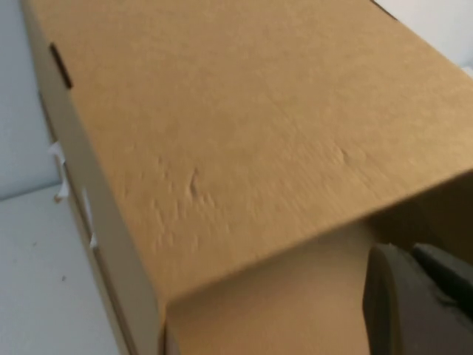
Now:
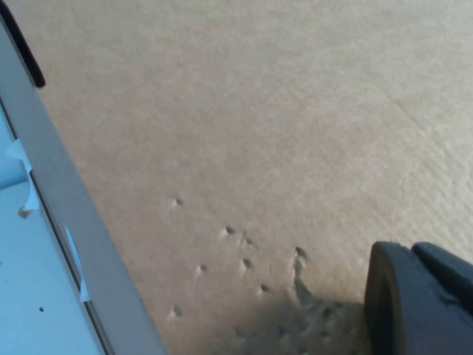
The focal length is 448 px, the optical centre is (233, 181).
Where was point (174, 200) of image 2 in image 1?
[133, 142]
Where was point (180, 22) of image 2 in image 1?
[153, 54]
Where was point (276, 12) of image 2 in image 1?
[213, 50]
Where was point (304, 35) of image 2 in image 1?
[228, 63]
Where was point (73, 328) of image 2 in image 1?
[87, 288]
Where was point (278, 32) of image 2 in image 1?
[211, 61]
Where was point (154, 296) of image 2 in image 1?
[115, 181]
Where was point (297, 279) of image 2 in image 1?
[190, 181]
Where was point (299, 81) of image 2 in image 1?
[217, 88]
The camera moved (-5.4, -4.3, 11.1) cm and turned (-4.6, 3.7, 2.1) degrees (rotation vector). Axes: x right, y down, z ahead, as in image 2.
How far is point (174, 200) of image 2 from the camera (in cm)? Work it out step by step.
Match in image 1: (133, 142)
Lens distortion: small
With the camera's turn undone = (133, 142) rotated by (4.6, -3.7, -2.1) degrees = (99, 109)
Shift in y = 109 - 200 = -91 px
Pixels from centre = 109 - 181 = -72 px
Depth = (focal length * move down - pixels from centre * move ahead) / shift = (448 * (-4.3) - (-72) * 11.1) / (-91) = (-1926.4 - (-799.2)) / (-91) = -1127.2 / (-91) = 12.4 cm
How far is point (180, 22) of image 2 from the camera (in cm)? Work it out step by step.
Match in image 1: (153, 54)
Lens distortion: small
With the camera's turn undone = (153, 54) rotated by (4.6, -3.7, -2.1) degrees = (115, 16)
Shift in x = 115 - 180 = -65 px
Pixels from centre = 115 - 233 = -118 px
Depth = (focal length * move right - pixels from centre * move ahead) / shift = (448 * (-5.4) - (-118) * 11.1) / (-65) = (-2419.2 - (-1309.8)) / (-65) = -1109.4 / (-65) = 17.1 cm
